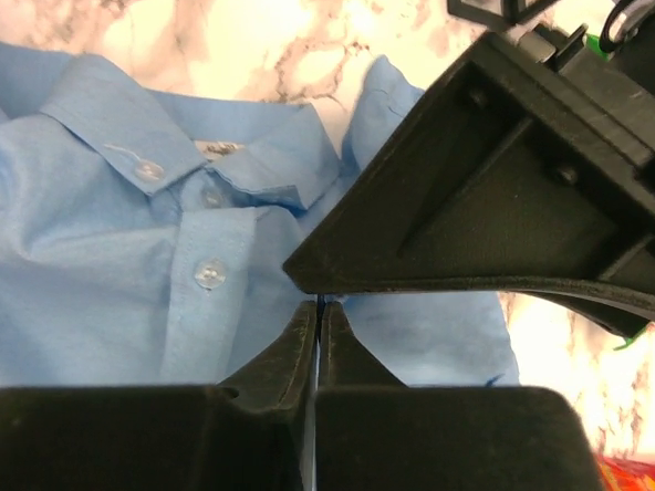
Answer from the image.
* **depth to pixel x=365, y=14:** 33cm
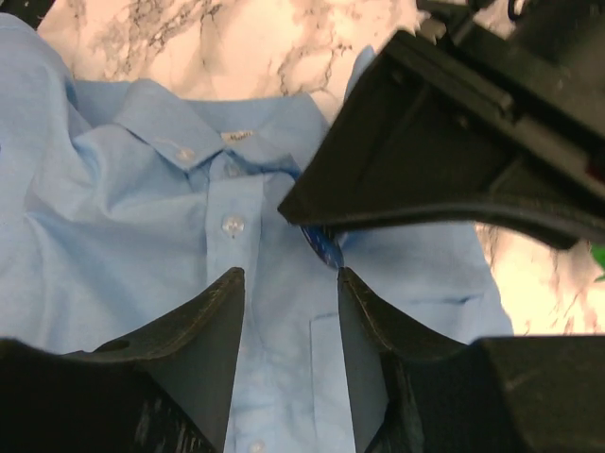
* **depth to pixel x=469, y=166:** 13cm
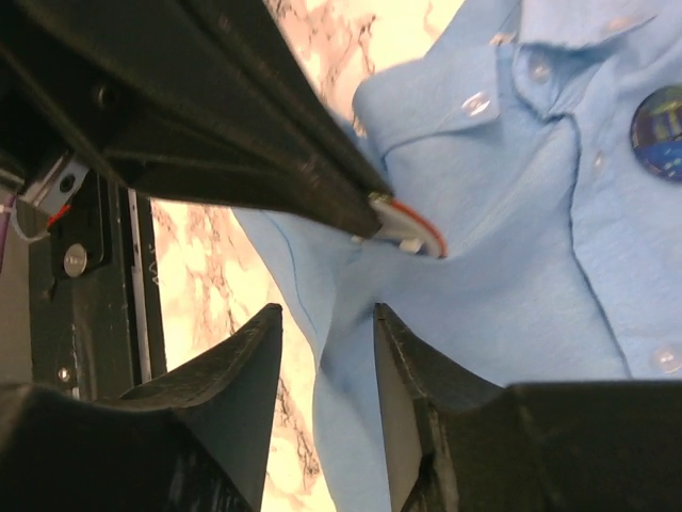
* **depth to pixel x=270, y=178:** 12cm
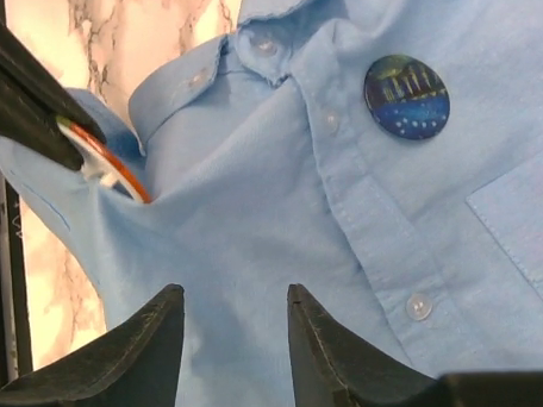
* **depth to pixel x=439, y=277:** 21cm
